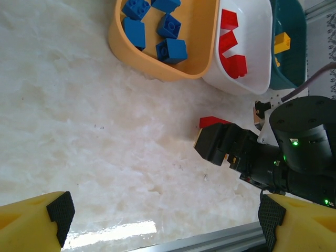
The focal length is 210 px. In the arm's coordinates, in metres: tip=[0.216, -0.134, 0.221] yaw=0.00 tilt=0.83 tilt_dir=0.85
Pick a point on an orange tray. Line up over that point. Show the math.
Orange tray: at (157, 71)
Where the gripper would land: (70, 171)
Error right in the image ≈ 0.101 m
Error up in the image ≈ 0.144 m
Image right, in the arm's axes = (cos(yaw), sin(yaw)) = (cos(0.00), sin(0.00)) = (1.000, 0.000)
Image up, in the arm's axes = (-sin(yaw), cos(yaw)) = (0.000, 1.000)
Move = error right * image right + error up * image up = 0.101 * (1.000, 0.000) + 0.144 * (0.000, 1.000) = (0.101, 0.144) m
Goal = tip + move = (0.216, -0.134) + (0.101, 0.144) = (0.317, 0.010) m
Length of the move = sqrt(0.101^2 + 0.144^2) = 0.176 m
Lined up to begin with (within 0.02 m)? 0.176 >= 0.02, so no
